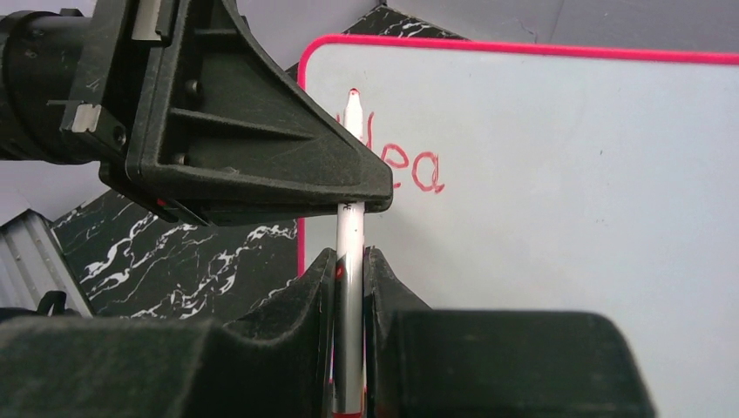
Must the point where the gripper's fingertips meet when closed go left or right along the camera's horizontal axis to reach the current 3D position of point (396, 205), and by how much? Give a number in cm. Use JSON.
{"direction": "right", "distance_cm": 2.7}

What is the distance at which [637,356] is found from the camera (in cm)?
26.5

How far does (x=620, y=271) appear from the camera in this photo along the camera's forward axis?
250 millimetres

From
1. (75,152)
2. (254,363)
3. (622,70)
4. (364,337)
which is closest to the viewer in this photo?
(254,363)

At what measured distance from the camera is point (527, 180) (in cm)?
24.7

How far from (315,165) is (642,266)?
0.763 feet

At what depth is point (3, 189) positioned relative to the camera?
52.2 centimetres

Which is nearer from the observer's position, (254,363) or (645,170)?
(254,363)

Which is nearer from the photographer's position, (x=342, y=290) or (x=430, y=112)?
(x=342, y=290)

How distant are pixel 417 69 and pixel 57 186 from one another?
0.603 meters

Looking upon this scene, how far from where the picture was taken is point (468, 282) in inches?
10.99

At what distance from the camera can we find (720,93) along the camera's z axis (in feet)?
0.681

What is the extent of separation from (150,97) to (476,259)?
222 millimetres

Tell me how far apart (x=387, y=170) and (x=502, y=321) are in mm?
108

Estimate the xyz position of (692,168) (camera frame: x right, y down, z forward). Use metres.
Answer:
(0.191, -0.026, 0.222)

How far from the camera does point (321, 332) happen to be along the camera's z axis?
9.4cm

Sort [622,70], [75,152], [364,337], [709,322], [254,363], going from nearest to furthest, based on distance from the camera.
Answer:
1. [254,363]
2. [364,337]
3. [75,152]
4. [622,70]
5. [709,322]

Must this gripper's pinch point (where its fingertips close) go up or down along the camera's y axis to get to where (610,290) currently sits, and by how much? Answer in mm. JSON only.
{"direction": "down", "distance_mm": 35}

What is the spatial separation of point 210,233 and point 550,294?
1.363 feet

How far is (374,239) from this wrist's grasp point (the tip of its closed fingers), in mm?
137

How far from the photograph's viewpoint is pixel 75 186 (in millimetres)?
579

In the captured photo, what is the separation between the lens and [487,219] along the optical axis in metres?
0.261

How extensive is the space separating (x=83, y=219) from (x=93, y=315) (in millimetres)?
170

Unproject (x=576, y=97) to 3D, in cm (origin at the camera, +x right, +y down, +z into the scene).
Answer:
(12.4, -6.9, 22.5)

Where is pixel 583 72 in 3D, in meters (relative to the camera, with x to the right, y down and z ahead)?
(0.125, -0.083, 0.220)

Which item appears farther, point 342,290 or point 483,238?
point 483,238

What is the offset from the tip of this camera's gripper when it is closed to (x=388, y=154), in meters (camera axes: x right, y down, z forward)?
(0.020, -0.058, 0.116)
